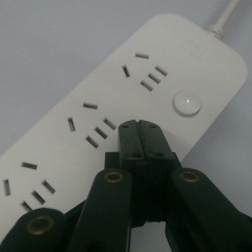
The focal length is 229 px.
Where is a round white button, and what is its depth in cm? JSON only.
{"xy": [187, 103], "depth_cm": 11.7}
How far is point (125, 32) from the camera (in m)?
0.173
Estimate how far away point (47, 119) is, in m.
0.117
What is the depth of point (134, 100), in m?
0.119
